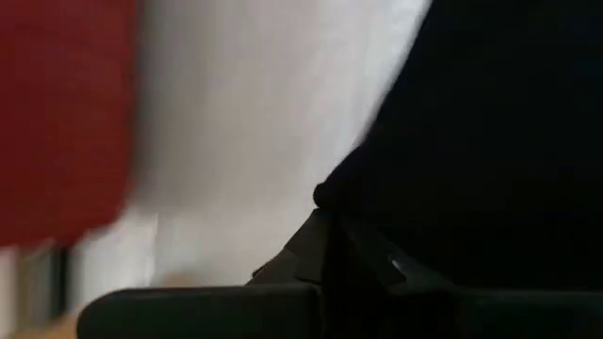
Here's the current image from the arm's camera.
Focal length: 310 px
Range to point column 116, row 287, in cm?
Estimated at 26.3 centimetres.
Point column 441, row 257 or point column 248, row 247: which one is farther away from the camera?
Point column 248, row 247 is more distant.
depth of point column 393, row 153
Measure in cm.
I'd say 14.8 centimetres.
whether point column 225, row 312 is farther from the viewer than point column 365, row 31
Write 1 for yes and 0 for no.
0
Checking: how far is point column 488, row 78 from my camera right now, in cm?
Maybe 13.5 centimetres.
